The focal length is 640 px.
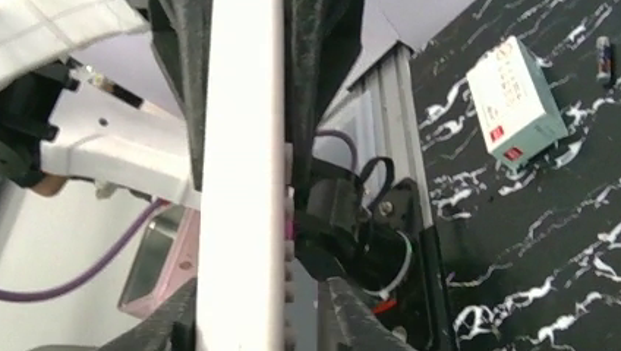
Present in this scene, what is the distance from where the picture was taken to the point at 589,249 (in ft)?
1.48

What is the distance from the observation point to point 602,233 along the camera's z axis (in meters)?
0.45

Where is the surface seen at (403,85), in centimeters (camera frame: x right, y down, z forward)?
(10.9, -10.5, 75.9)

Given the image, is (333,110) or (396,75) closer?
(396,75)

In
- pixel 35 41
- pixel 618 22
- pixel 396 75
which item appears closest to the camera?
pixel 35 41

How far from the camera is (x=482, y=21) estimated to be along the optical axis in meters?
0.69

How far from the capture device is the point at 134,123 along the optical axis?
486 mm

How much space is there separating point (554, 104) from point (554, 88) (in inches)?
0.99

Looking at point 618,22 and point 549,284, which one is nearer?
point 549,284

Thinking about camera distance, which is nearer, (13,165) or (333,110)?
(13,165)

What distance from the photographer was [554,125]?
0.51 meters

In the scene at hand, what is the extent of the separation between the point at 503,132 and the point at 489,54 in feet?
0.49

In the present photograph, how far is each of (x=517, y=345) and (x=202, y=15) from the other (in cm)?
38.4

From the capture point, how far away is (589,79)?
52.9 cm

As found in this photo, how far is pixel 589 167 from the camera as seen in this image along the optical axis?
0.48m

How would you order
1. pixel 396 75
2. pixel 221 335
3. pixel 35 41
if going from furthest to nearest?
1. pixel 396 75
2. pixel 35 41
3. pixel 221 335

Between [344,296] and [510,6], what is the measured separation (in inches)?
23.83

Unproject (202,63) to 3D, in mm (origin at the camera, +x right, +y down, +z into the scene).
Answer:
(-26, -27, 154)

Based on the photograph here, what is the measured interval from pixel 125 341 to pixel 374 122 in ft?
2.27

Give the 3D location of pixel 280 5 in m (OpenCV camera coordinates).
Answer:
(-0.007, -0.040, 0.151)

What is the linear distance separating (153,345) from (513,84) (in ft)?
1.66

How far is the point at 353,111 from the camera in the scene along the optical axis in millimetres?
828

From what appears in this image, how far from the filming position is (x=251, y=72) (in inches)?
5.44
